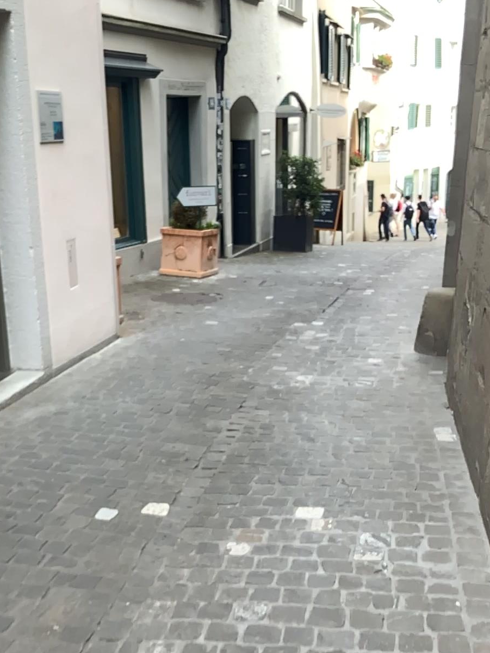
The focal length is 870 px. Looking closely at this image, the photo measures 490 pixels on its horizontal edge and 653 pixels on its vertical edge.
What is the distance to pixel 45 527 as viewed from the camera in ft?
11.1

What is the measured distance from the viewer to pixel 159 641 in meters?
2.60

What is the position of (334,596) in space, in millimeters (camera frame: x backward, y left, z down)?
(-2814, -295, 883)

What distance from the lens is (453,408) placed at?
15.1ft

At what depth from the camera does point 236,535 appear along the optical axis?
3.31 m

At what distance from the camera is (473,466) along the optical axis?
3.79 meters

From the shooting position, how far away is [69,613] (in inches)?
109

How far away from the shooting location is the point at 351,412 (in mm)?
4791

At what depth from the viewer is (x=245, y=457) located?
415 cm

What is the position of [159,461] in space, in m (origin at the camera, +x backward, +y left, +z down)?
(-4.10, 0.40, 0.64)

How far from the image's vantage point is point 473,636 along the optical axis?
8.30 feet
